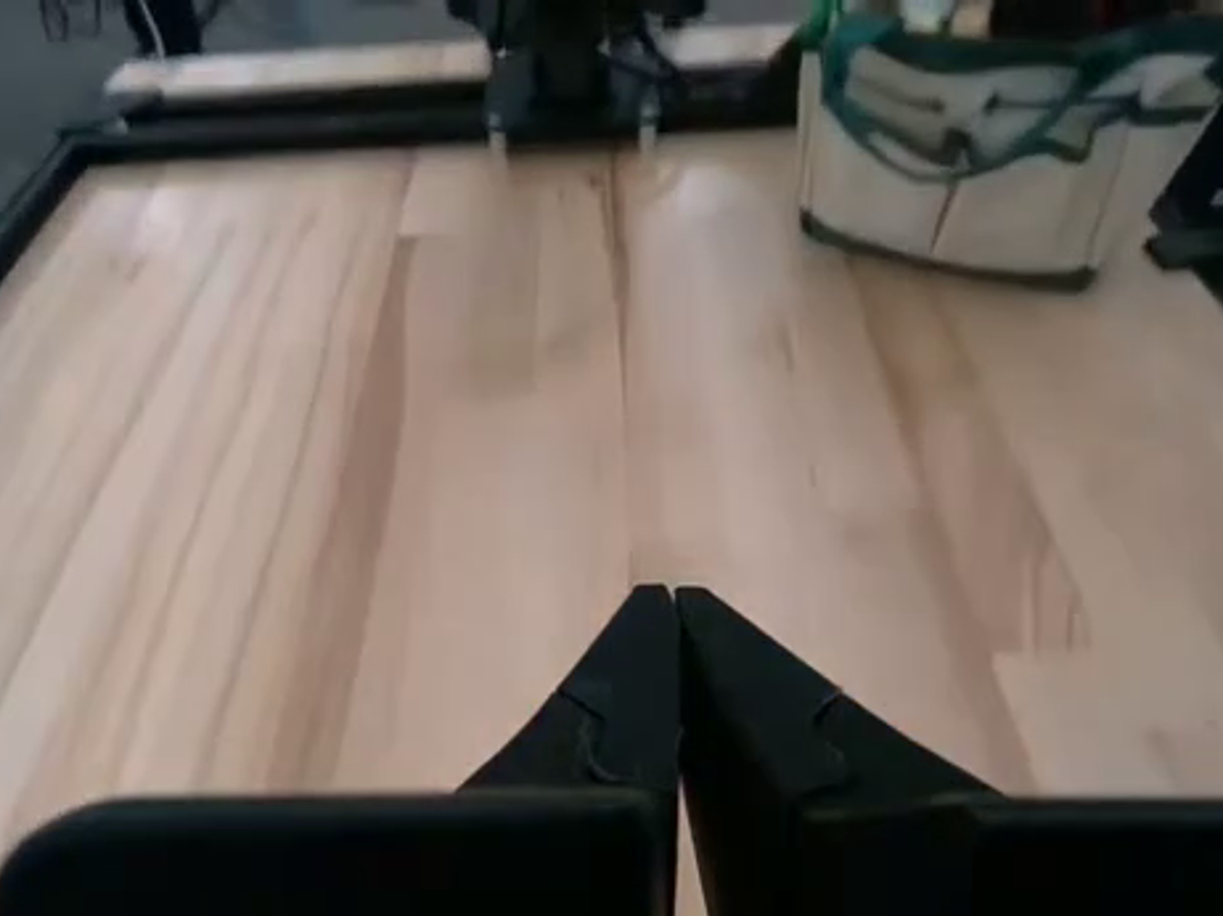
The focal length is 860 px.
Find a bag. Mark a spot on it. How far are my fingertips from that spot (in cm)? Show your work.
Where the fingertips would meet: pixel (676, 634), depth ≈ 11.0 cm
Bag: pixel (994, 146), depth ≈ 41.3 cm
Ahead = object depth − fingertip depth = 41.3 − 11.0 = 30.3 cm
Right of the fingertips ≈ 18.2 cm
Down from the fingertips ≈ -18.3 cm
Straight-line distance = √(ahead² + right² + down²) = √(30.3² + 18.2² + (-18.3)²) = 39.8 cm
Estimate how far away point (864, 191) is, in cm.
46.6
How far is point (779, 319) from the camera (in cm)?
47.9
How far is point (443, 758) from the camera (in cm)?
31.8
